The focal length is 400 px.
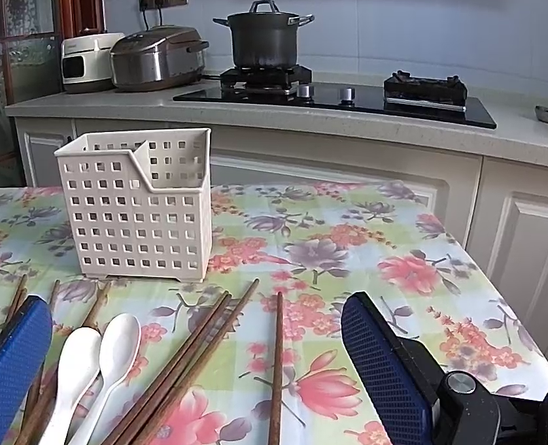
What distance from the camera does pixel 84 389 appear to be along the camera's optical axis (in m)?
0.269

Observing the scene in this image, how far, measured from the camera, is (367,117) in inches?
30.60

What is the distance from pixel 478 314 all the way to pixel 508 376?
0.091 meters

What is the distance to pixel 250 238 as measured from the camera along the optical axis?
0.521 metres

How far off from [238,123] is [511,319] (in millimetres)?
696

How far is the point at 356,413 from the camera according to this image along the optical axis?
274 millimetres

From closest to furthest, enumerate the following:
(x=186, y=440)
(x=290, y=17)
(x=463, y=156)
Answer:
(x=186, y=440)
(x=463, y=156)
(x=290, y=17)

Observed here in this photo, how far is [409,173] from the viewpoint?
79.3cm

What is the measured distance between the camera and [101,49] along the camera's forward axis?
128.9 cm

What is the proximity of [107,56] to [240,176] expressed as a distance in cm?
80.7

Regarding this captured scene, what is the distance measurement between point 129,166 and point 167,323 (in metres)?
0.153

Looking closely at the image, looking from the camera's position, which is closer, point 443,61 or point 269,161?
point 269,161

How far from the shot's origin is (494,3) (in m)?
1.007

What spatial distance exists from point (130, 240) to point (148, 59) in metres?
0.985

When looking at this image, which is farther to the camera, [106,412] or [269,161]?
[269,161]

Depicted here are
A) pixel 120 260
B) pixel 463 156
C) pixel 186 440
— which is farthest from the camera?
pixel 463 156

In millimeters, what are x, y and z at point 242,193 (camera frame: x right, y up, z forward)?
(-52, 49, 667)

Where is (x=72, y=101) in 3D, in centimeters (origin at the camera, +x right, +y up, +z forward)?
(-65.6, 40.1, 117.5)

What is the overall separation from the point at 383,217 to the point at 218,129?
19.73 inches

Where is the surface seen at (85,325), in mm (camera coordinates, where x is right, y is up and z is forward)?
(-170, -99, 338)

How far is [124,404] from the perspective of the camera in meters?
0.269

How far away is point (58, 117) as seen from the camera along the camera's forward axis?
1155 mm

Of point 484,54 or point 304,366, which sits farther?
point 484,54
